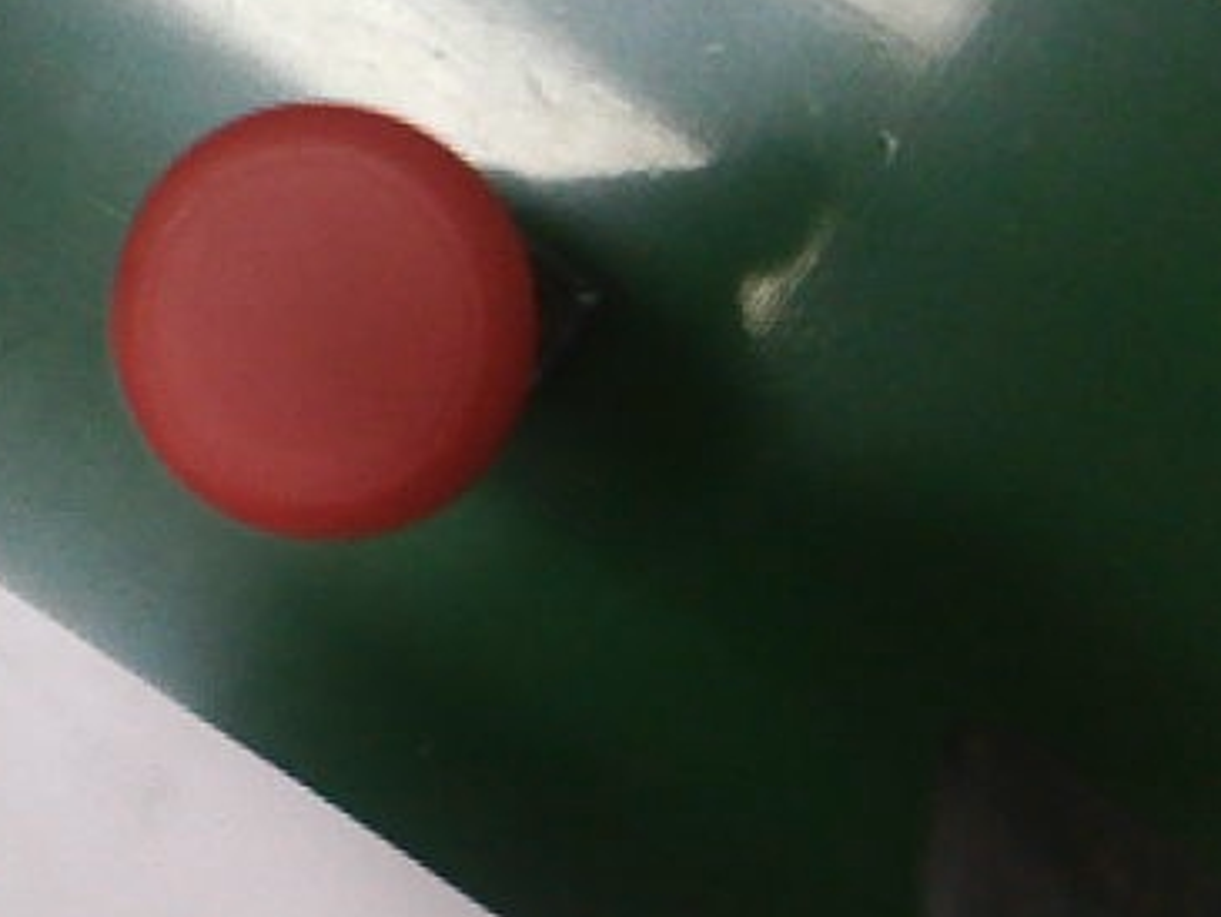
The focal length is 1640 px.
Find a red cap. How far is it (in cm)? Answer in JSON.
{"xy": [326, 312], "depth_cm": 11.9}
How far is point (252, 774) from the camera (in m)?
0.298
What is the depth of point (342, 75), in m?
0.212
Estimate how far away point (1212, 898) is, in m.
0.087
